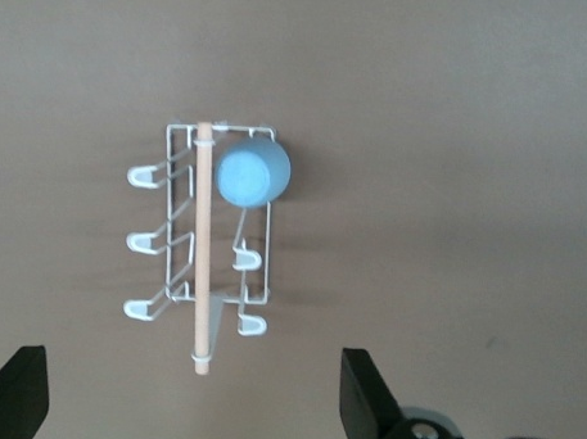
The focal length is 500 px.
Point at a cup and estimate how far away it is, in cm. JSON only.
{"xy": [252, 171], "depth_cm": 46.9}
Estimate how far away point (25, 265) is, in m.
0.687
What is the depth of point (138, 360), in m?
0.699
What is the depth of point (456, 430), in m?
0.674
